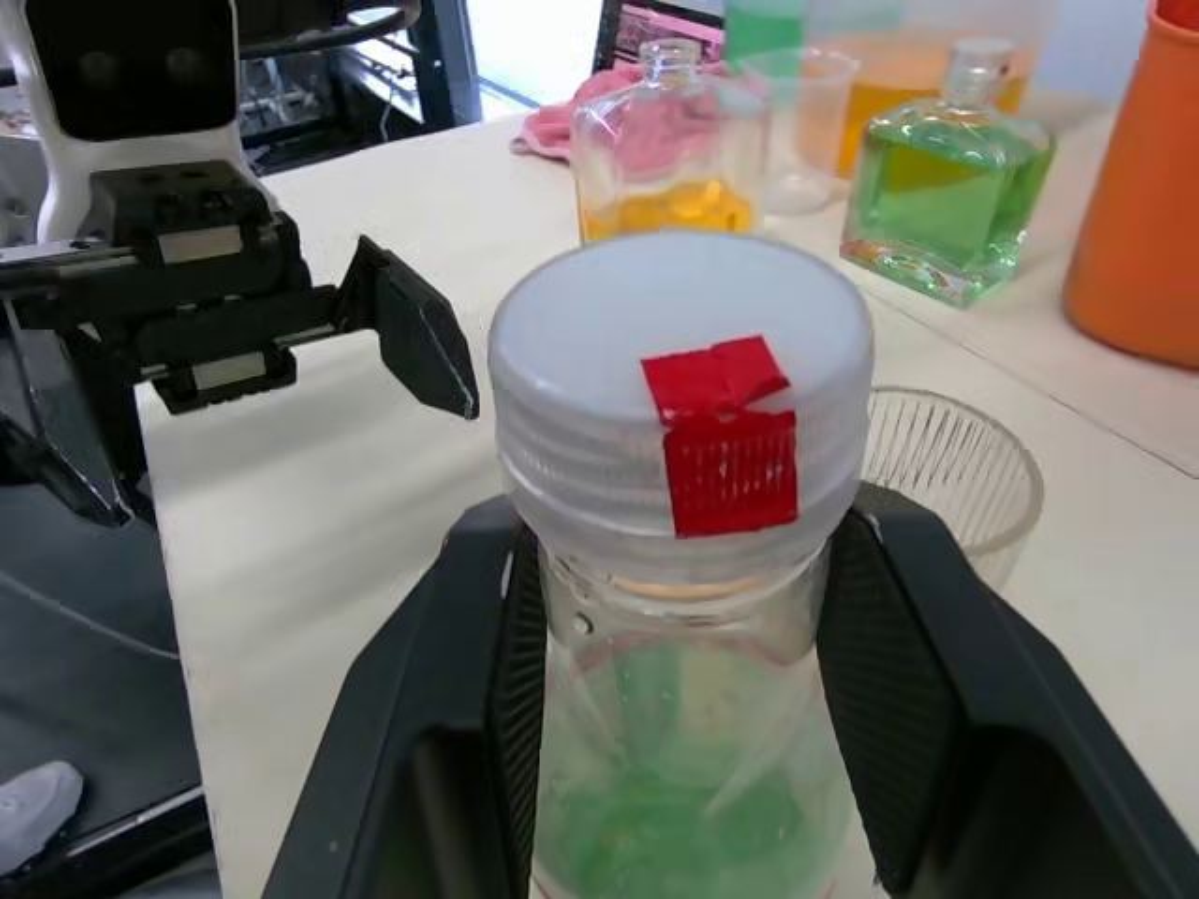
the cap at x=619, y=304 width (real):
3.3 cm.
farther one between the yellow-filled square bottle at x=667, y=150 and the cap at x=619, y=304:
The yellow-filled square bottle.
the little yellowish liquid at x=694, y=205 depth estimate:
37.0 cm.
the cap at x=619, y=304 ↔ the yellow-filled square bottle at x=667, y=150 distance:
31.7 cm.
